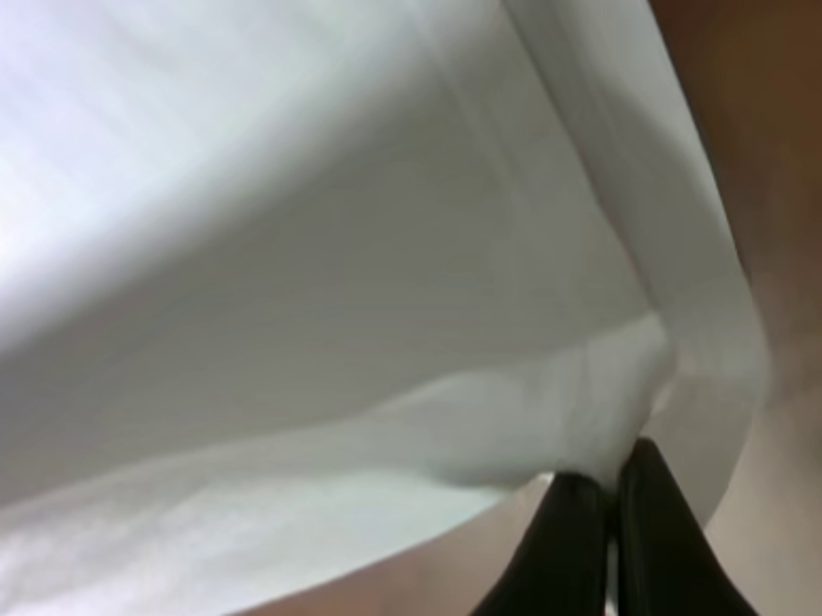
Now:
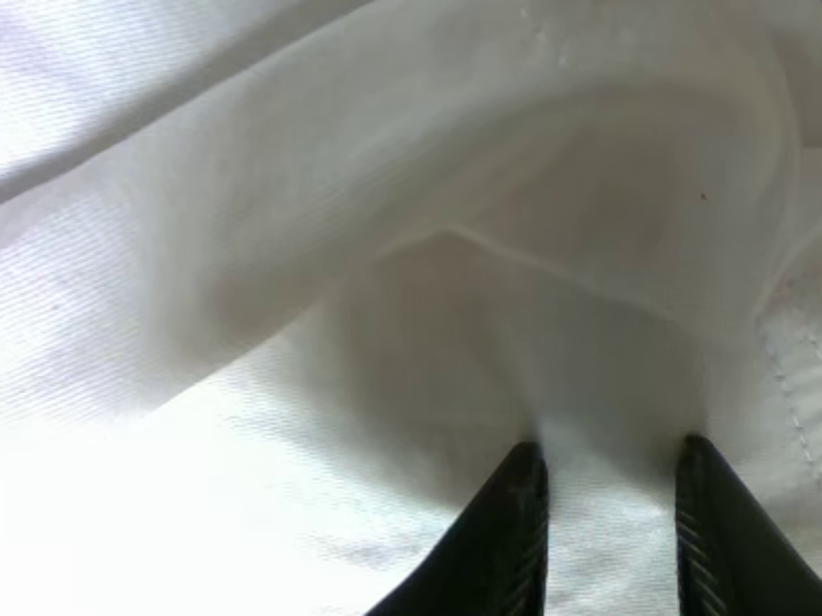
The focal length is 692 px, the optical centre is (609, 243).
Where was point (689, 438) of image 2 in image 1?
on the gripper
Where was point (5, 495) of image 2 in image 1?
[111, 181]
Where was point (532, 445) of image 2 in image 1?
on the gripper
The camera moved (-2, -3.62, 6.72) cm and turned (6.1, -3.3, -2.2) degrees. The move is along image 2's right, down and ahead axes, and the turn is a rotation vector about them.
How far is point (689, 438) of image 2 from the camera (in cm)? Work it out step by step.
In image 1: it moves with the camera, so can't triangulate
Estimated depth: about 9.3 cm
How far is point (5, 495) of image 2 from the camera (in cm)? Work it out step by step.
In image 1: (111, 181)
Lens distortion: too large to triangulate
Estimated depth: about 9.4 cm
